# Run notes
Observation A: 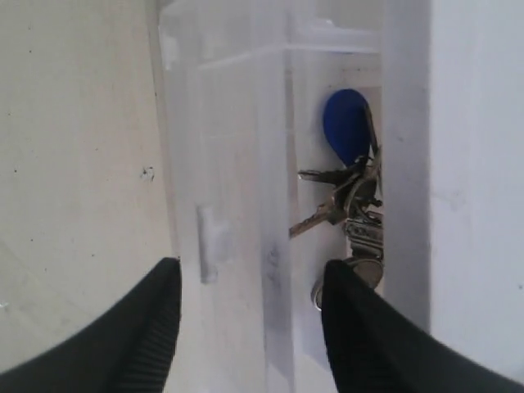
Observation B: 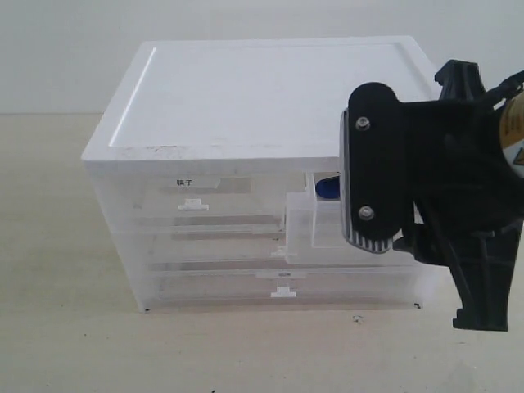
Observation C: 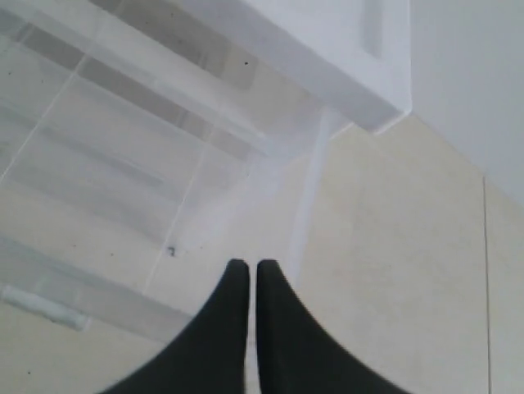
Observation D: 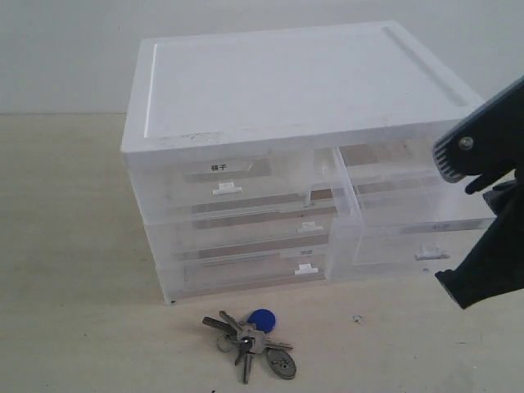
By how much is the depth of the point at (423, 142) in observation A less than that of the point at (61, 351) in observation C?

16.2 centimeters

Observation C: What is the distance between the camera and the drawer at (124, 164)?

~35.1 centimeters

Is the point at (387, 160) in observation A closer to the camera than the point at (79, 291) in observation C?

Yes

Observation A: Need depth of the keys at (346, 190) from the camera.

~19.6 centimeters

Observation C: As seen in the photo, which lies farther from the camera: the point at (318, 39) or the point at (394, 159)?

The point at (394, 159)

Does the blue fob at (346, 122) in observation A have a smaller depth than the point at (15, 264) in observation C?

Yes

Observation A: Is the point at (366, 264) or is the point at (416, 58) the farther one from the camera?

The point at (366, 264)

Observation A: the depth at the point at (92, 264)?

~29.7 centimeters

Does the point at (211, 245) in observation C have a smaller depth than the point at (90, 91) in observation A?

No

